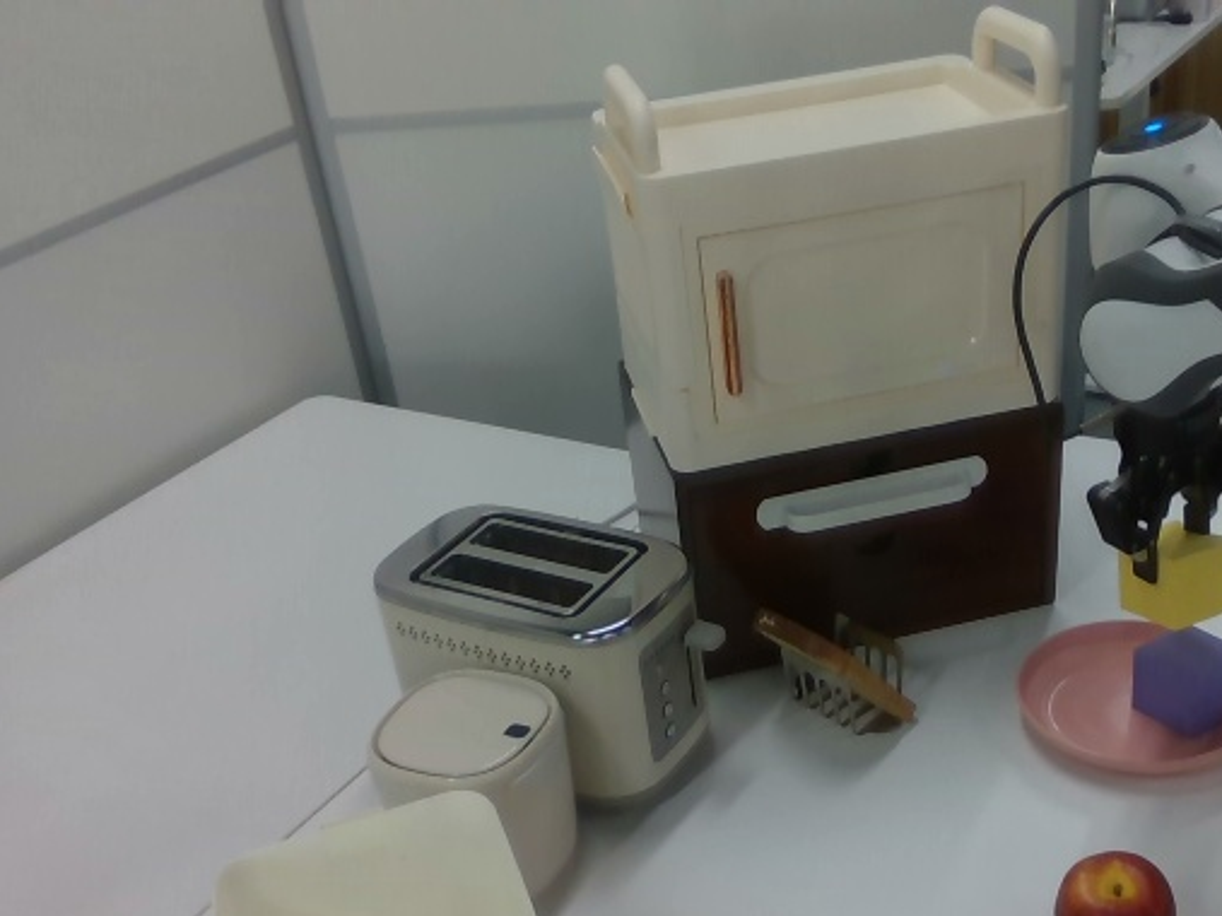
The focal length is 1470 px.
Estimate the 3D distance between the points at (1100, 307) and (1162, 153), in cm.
12.1
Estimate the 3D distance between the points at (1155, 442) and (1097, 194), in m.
0.190
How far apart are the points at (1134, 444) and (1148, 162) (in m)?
0.220
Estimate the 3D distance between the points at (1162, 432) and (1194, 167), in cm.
20.2
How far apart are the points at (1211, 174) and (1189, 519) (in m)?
0.327
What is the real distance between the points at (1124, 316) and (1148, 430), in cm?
20.0
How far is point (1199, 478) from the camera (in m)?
1.109
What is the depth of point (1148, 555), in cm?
113.4
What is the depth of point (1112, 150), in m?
0.948
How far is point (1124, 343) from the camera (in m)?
0.878
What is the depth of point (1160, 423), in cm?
104.7
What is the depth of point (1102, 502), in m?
1.088
